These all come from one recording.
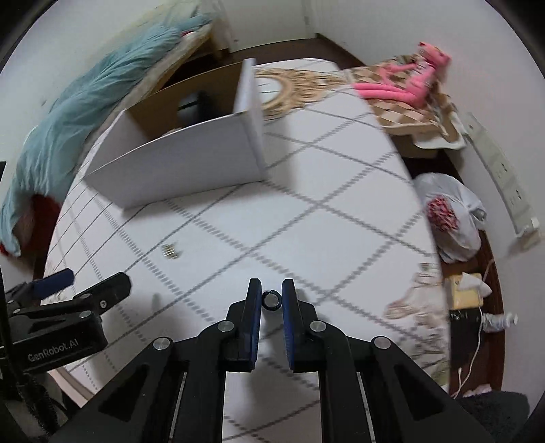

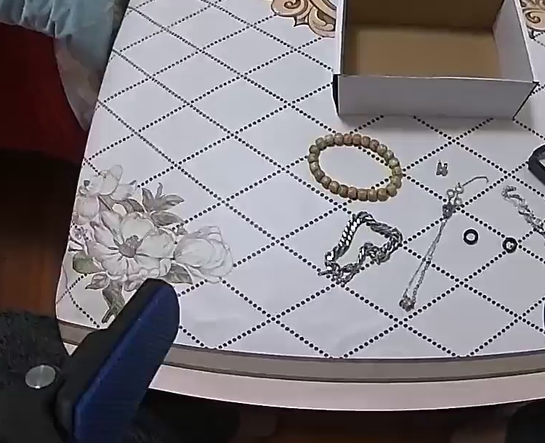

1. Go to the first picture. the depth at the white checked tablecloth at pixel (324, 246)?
14.2 cm
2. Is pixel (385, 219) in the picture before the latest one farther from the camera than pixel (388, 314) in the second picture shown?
Nope
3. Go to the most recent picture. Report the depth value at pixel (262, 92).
43.7 cm
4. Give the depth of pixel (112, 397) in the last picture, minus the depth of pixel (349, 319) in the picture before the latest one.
-3.0 cm
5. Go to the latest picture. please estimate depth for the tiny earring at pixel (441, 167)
38.7 cm
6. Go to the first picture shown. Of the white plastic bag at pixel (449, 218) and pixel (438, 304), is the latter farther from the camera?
Nope
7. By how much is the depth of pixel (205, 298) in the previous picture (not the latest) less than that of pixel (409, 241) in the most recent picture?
23.2 cm
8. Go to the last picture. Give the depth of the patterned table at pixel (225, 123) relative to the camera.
43.3 cm
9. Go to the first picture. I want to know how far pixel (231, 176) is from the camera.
16.8 cm
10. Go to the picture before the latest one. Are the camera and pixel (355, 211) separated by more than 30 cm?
Nope
